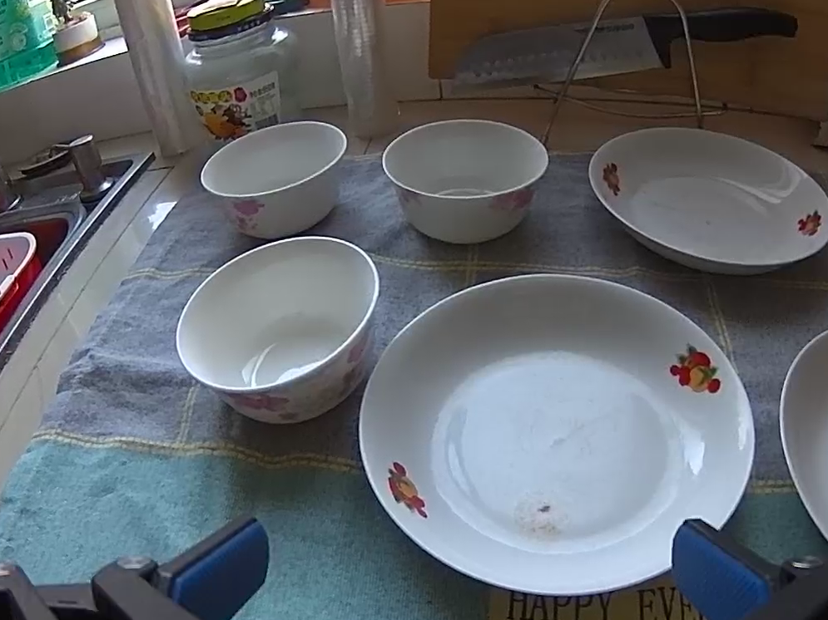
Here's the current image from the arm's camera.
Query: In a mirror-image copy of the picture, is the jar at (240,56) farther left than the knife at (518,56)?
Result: no
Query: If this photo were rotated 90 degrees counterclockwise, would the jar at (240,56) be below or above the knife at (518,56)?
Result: below
